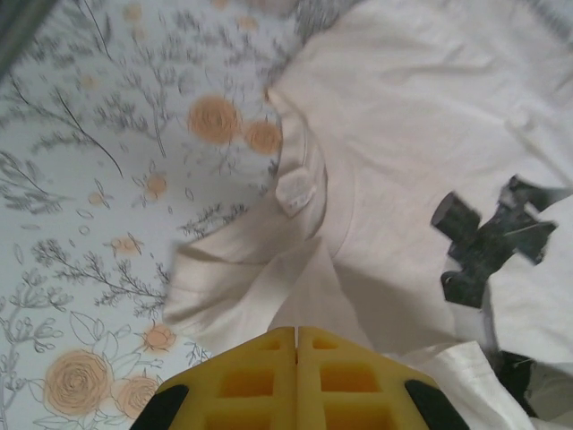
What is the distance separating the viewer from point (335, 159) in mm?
281

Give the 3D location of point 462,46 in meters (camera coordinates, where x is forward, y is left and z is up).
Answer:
(0.323, -0.162, 0.158)

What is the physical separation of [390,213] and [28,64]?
293 mm

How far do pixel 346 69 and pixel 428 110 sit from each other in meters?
0.08

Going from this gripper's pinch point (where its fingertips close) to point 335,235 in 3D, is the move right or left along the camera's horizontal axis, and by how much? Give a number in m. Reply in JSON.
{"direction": "right", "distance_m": 0.033}

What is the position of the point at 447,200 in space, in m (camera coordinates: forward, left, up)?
(0.292, -0.132, 0.013)

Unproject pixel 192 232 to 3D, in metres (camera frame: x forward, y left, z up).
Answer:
(0.251, 0.070, -0.012)

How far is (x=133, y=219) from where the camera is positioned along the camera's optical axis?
9.65 inches

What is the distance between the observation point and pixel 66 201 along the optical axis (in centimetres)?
23.9

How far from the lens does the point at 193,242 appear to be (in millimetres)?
250

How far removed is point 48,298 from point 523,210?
0.38 m

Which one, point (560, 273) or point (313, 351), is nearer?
point (313, 351)

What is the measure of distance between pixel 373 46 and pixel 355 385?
0.999 ft

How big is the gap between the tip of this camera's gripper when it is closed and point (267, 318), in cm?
14.5

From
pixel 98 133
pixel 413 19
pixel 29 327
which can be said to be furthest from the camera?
pixel 413 19

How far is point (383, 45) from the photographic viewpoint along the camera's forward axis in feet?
1.01

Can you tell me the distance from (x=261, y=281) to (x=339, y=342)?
0.16 meters

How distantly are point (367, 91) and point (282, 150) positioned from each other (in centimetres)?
9.4

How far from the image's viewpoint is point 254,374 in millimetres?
72

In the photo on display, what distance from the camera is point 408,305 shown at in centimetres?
27.0

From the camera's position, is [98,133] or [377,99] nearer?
[98,133]

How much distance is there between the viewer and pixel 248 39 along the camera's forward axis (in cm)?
28.6

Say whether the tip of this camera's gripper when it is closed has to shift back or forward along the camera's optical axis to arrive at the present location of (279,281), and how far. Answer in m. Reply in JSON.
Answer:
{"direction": "forward", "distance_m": 0.147}

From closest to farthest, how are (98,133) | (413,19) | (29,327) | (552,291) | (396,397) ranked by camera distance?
(396,397) < (29,327) < (98,133) < (552,291) < (413,19)

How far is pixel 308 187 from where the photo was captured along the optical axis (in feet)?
0.88

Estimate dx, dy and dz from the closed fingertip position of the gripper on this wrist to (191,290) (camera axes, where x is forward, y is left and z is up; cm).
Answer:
(14.4, 6.9, -1.7)

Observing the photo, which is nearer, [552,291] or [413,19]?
[552,291]
